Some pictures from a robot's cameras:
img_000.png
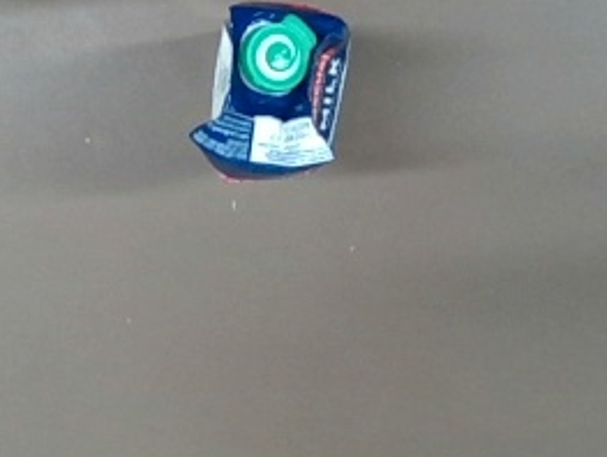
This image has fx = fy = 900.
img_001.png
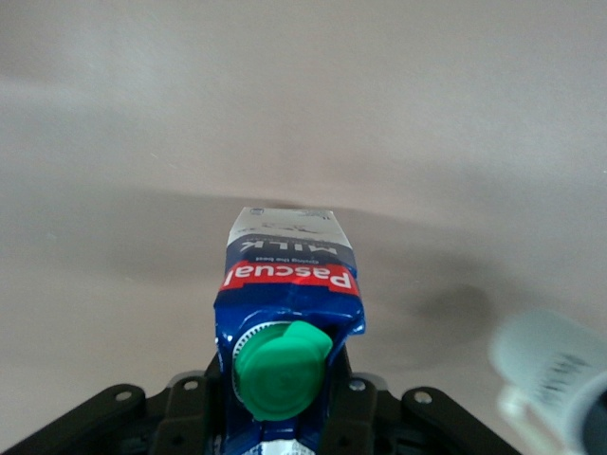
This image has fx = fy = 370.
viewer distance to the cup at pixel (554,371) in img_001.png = 11.1 inches
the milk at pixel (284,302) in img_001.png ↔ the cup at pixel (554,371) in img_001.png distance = 10.5 inches
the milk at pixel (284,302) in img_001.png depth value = 4.9 inches
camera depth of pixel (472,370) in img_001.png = 16.5 inches
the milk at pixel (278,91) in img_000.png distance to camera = 15.8 inches
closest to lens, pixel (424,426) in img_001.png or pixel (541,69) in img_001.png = pixel (424,426) in img_001.png
